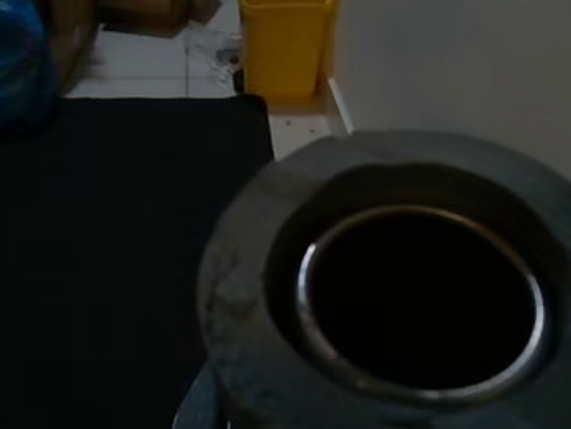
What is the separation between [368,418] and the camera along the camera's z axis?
0.249 feet

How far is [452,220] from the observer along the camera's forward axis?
7.6 cm

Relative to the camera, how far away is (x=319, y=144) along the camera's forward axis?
7.7 centimetres

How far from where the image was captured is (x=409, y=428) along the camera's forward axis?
76 millimetres

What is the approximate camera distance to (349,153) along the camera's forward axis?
0.07 m
